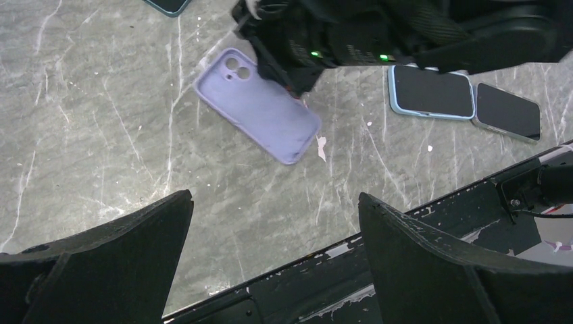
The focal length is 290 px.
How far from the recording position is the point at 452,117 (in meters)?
0.445

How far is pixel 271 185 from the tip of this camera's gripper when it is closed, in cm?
20.9

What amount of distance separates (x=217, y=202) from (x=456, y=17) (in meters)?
0.278

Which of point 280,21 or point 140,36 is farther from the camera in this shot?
point 140,36

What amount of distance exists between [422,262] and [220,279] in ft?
0.940

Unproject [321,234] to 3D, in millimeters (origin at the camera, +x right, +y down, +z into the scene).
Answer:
(45, 89, 366)

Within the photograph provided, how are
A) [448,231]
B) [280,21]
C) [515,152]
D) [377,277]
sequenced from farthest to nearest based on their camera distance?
1. [515,152]
2. [448,231]
3. [280,21]
4. [377,277]

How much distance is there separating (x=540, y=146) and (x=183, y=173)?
1.946ft

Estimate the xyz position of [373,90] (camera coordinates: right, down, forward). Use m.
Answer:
(0.127, -0.106, 0.423)

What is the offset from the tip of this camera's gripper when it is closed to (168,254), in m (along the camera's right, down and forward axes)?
(-0.043, 0.020, -0.028)

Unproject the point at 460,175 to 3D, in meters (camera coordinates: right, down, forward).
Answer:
(0.269, 0.019, 0.445)

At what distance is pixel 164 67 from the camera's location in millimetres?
342

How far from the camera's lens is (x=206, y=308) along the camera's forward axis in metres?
0.315

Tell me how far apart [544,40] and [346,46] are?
0.106 metres

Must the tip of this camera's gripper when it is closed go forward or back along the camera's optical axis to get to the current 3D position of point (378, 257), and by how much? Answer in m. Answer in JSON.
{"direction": "back", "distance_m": 0.033}

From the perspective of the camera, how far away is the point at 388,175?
0.408 m

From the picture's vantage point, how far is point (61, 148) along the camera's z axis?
0.299 meters

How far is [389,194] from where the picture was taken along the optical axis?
15.90 inches

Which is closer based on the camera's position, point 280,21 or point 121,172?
point 280,21

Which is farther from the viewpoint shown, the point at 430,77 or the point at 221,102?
the point at 430,77

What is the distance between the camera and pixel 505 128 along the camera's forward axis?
0.479m

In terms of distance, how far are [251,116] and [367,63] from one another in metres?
0.184

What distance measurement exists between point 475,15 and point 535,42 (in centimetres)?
2.9

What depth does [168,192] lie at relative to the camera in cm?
32.2

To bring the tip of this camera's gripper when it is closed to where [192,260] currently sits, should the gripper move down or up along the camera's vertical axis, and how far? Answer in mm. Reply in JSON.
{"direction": "down", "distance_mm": 88}

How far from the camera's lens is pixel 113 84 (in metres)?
0.323

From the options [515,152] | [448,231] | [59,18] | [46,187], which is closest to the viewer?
[46,187]
